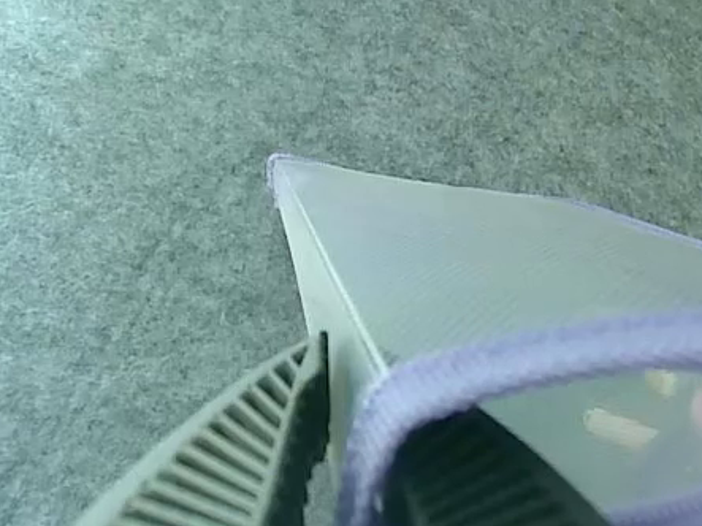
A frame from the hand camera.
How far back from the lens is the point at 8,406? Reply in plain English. Its depth is about 26.2 cm.
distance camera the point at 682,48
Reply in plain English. I'd say 39.3 cm.
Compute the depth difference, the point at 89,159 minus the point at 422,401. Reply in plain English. Approximately 19.0 cm.
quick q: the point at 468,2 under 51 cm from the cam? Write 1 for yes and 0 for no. 1
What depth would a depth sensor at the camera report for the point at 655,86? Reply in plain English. 37.9 cm from the camera.
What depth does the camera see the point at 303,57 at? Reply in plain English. It's about 33.4 cm away.
